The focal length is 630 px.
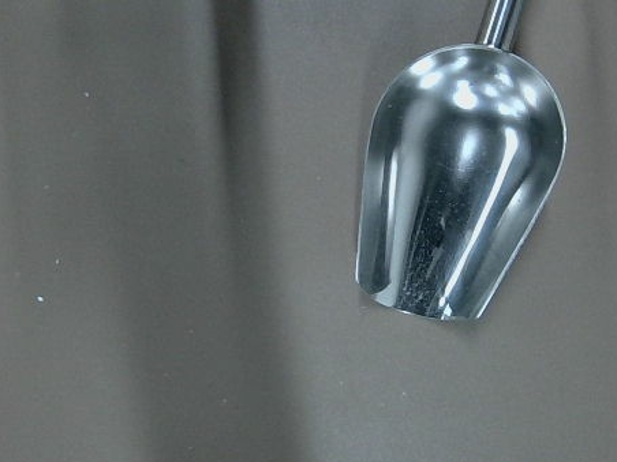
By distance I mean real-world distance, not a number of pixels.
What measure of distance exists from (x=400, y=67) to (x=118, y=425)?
0.855 feet

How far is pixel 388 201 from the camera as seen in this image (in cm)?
33.0

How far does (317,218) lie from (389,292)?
58 millimetres

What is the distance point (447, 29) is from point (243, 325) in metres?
0.203

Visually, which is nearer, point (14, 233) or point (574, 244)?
point (574, 244)

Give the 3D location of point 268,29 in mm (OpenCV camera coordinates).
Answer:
(-22, -113, 353)

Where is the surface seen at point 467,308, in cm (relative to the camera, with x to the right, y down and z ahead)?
(8.6, 4.2, 33.6)

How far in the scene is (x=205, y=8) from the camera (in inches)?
13.99

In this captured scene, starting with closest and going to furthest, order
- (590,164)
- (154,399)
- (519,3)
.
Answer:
(519,3) < (590,164) < (154,399)

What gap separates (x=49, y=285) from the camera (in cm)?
37.0

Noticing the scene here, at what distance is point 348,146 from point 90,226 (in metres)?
0.153

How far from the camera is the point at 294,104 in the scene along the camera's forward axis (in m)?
0.355

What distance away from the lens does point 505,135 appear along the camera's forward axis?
317mm

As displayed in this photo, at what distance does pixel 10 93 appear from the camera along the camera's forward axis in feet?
1.200

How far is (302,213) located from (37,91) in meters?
0.164

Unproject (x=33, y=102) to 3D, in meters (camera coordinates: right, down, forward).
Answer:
(-0.155, -0.073, 0.365)

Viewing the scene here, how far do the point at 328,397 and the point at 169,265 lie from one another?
0.386 ft

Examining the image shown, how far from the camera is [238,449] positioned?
14.49 inches

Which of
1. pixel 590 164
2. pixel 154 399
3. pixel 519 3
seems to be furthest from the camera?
pixel 154 399

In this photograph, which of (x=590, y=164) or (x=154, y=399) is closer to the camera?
(x=590, y=164)

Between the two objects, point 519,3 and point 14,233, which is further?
point 14,233

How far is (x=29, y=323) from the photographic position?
372mm

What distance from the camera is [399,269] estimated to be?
1.114 feet
